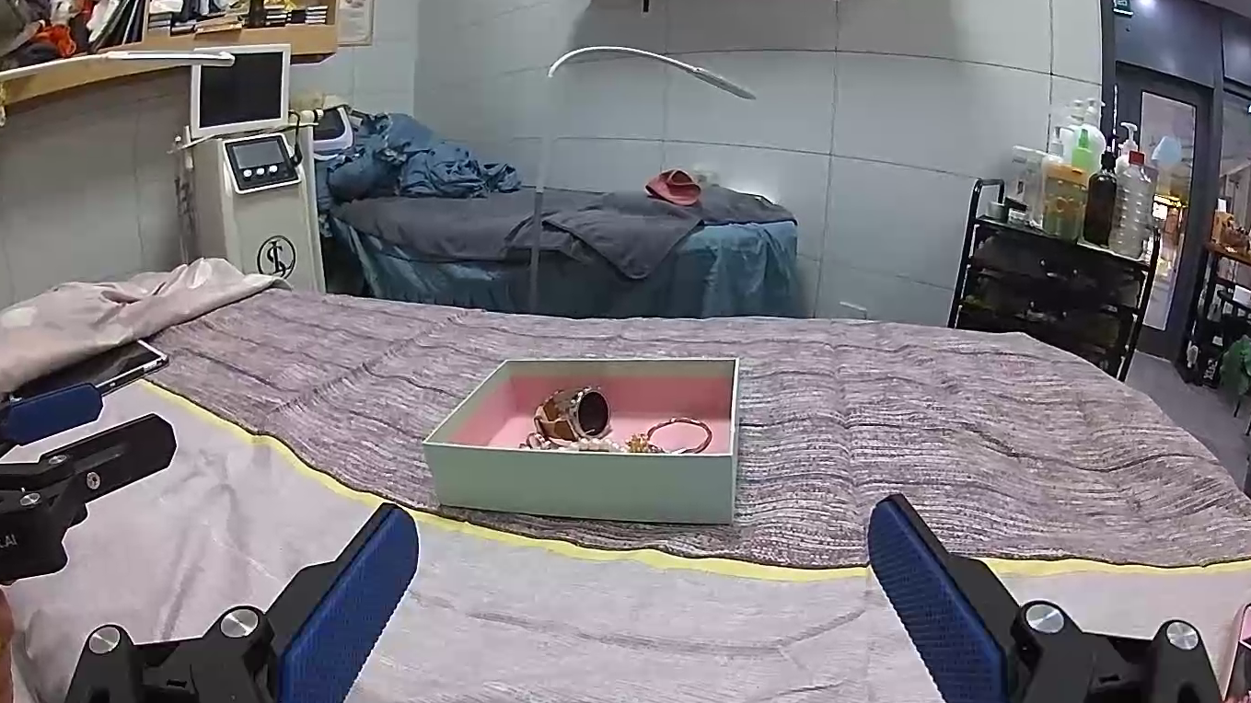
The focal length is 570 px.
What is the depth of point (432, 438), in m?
0.357
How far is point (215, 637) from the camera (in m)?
0.056
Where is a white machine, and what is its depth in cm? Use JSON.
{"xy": [249, 210], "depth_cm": 127.9}
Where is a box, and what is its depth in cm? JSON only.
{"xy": [479, 467], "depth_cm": 34.1}
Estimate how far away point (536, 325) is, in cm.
70.7
